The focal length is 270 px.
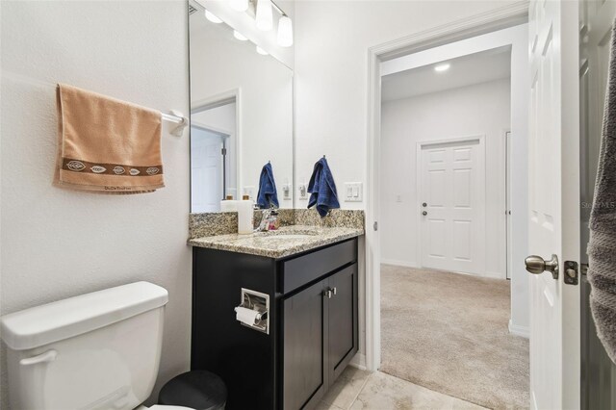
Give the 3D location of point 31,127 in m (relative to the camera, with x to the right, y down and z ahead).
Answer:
(-0.89, -0.25, 0.87)

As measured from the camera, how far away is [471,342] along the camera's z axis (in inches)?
80.7

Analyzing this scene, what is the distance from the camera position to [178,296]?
1290mm

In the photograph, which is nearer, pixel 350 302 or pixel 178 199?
pixel 178 199

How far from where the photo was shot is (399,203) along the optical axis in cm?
443

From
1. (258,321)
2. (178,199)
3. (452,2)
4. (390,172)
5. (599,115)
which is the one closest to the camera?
(599,115)

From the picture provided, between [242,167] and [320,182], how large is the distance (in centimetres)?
53

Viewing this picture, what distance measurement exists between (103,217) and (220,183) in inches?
24.4

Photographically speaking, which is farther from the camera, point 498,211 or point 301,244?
point 498,211

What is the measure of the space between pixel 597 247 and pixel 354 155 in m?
1.46

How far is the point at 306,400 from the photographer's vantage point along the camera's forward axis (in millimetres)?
1246

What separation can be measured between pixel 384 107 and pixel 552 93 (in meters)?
3.91

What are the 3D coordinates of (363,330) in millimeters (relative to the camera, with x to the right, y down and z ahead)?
(359, 816, 1762)

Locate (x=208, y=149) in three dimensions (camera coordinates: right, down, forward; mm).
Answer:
(-546, -303, 1486)

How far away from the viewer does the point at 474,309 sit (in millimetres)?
2656

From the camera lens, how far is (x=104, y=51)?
104cm

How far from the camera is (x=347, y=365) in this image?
1760mm

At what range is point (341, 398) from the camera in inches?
58.1

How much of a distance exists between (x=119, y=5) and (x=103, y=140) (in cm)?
58

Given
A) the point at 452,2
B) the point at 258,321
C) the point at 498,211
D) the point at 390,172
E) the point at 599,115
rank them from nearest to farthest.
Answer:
the point at 599,115 → the point at 258,321 → the point at 452,2 → the point at 498,211 → the point at 390,172

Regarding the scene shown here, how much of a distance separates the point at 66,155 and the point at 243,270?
28.7 inches

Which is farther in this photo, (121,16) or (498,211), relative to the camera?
(498,211)

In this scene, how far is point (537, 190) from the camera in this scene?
108 cm
